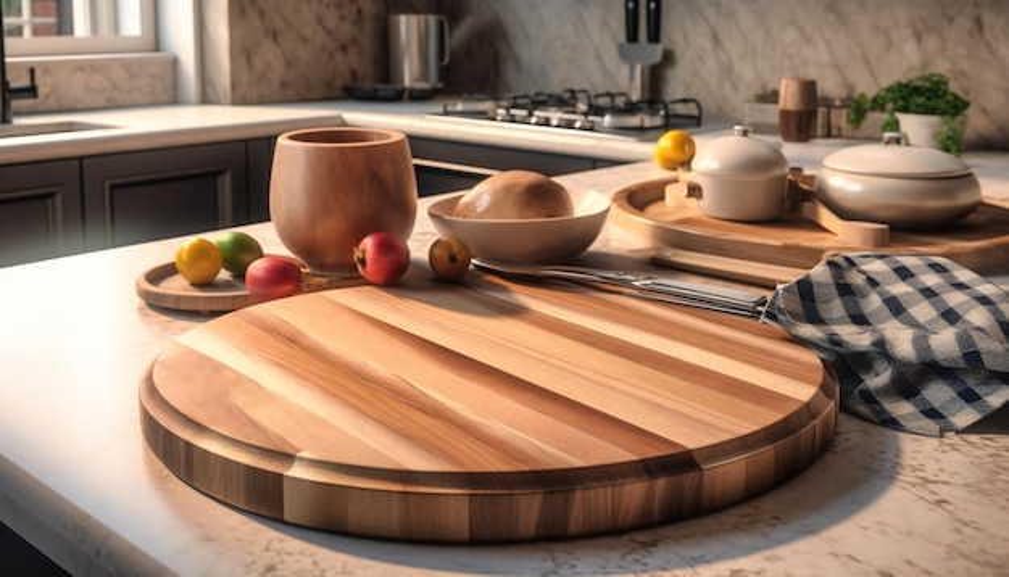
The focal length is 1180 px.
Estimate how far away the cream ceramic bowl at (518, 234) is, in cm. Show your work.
Edge pixels: (430, 220), (609, 211)
Actual size ≈ 18.5 cm
Size in the image = √((609 − 430)² + (220 − 211)²) = 179 px
Depth = focal length × actual size ÷ size in the image = 1180 × 18.5 ÷ 179 = 122.0 cm
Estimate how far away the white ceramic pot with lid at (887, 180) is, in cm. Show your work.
Edge pixels: (814, 181), (981, 189)
Actual size ≈ 18.9 cm
Size in the image = √((981 − 814)² + (189 − 181)²) = 167 px
Depth = focal length × actual size ÷ size in the image = 1180 × 18.9 ÷ 167 = 133.5 cm
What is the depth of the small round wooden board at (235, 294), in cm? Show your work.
Edge pixels: (146, 270), (362, 284)
Actual size ≈ 21.2 cm
Size in the image = √((362 − 146)² + (284 − 270)²) = 216 px
Depth = focal length × actual size ÷ size in the image = 1180 × 21.2 ÷ 216 = 115.8 cm
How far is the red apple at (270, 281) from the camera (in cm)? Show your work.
Edge pixels: (244, 278), (302, 278)
Actual size ≈ 5.5 cm
Size in the image = 302 − 244 = 58 px
Depth = focal length × actual size ÷ size in the image = 1180 × 5.5 ÷ 58 = 111.9 cm
